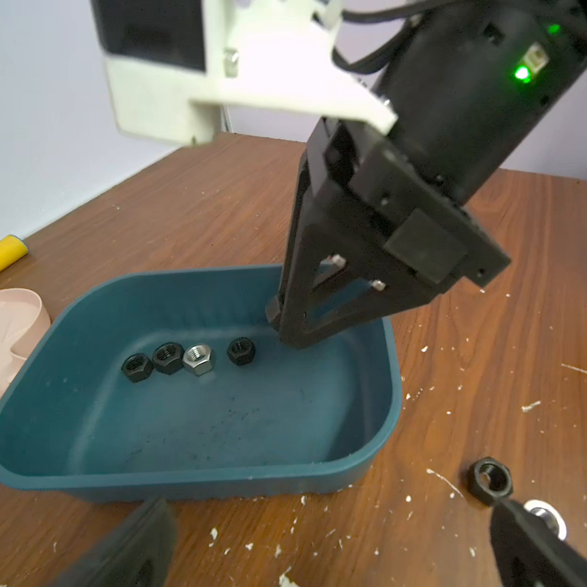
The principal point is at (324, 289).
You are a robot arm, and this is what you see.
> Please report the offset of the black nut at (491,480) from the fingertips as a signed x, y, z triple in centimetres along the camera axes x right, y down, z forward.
[10.9, 4.9, 12.4]
